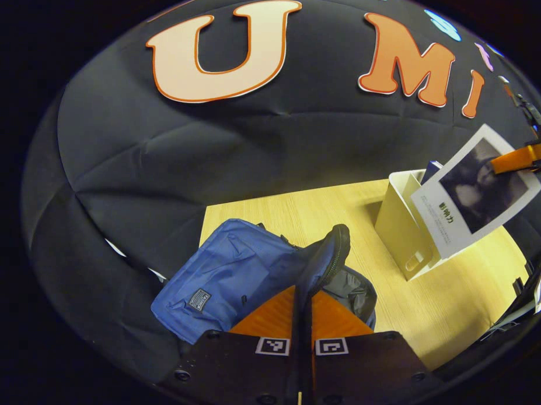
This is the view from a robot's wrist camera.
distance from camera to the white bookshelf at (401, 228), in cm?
35.7 centimetres
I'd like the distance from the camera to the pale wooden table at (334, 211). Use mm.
568 millimetres
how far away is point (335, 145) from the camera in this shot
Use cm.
48.0 centimetres
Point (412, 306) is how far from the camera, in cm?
28.1 centimetres
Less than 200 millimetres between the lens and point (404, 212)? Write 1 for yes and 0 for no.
0
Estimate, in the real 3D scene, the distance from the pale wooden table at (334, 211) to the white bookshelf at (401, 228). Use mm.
237 millimetres
